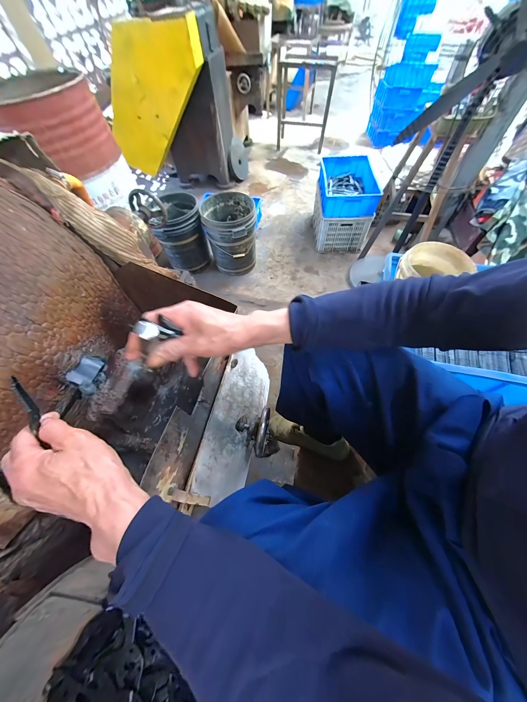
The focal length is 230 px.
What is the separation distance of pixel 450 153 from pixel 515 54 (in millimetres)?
566

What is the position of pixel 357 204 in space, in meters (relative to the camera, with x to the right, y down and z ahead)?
(0.631, -0.987, 1.556)

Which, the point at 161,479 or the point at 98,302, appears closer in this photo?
the point at 161,479

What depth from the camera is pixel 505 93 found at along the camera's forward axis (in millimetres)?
977

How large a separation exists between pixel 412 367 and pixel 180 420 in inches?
14.66

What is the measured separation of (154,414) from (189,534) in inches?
14.46

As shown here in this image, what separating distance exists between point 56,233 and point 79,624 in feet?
2.170

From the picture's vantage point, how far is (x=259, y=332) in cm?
29.0

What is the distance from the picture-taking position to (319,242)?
1883mm

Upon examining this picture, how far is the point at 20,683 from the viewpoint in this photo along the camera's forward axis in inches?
12.72

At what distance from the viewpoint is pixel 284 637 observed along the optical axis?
0.553ft

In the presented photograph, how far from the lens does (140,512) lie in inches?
8.07

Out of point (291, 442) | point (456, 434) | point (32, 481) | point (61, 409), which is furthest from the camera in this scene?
point (291, 442)

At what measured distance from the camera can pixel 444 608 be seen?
22.9 centimetres

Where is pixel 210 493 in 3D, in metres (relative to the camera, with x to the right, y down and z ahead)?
(-0.108, 0.290, 0.472)

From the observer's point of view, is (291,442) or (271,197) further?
(271,197)

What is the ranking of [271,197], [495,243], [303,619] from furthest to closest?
[271,197] → [495,243] → [303,619]

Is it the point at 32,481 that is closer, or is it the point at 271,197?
the point at 32,481

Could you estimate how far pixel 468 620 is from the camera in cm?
22.5

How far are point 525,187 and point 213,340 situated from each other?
169.9 cm

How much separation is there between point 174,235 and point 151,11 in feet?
4.503

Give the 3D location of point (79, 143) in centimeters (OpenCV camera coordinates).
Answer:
(-95.1, -107.4, 120.0)

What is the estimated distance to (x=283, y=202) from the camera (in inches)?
92.78
